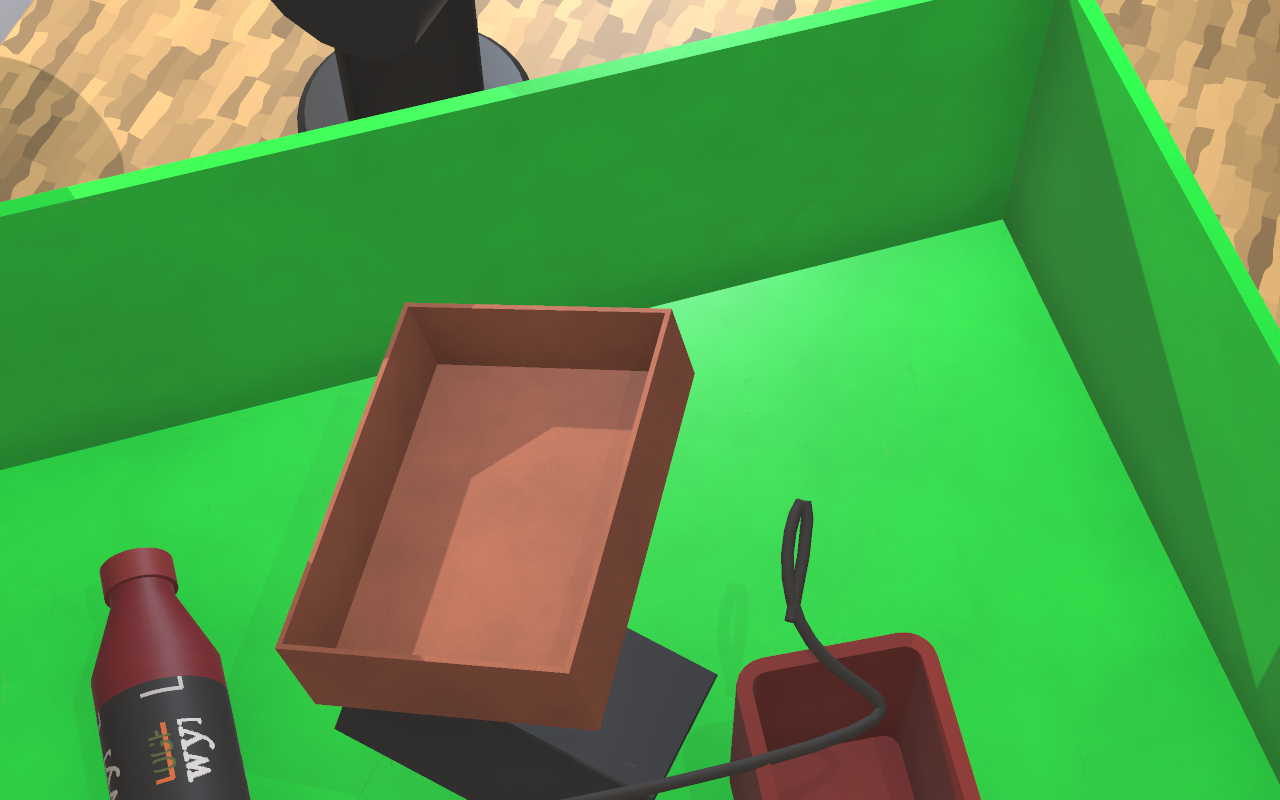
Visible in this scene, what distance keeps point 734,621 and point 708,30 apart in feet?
1.091

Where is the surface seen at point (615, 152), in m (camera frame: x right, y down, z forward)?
(-0.010, -0.102, 0.854)

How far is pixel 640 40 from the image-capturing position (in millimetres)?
1047

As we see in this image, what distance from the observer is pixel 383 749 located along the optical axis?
78.1 centimetres

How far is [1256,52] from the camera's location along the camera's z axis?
1.040 metres

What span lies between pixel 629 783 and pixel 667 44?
0.433 metres

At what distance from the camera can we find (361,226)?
2.773 feet

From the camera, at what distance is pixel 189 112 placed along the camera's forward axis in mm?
1024

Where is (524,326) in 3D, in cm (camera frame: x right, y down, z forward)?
(-4.5, -2.8, 80.0)

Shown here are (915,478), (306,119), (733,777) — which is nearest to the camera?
(733,777)

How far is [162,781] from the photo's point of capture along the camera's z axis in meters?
0.780

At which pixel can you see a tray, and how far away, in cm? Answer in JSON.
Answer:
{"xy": [493, 514], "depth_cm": 78.1}

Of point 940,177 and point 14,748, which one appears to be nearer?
point 14,748

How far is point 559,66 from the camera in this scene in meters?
1.038

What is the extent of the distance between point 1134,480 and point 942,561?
3.69 inches

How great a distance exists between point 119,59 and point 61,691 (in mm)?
347

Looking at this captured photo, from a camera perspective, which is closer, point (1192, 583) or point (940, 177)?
point (1192, 583)

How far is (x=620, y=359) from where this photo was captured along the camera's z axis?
80.3 cm
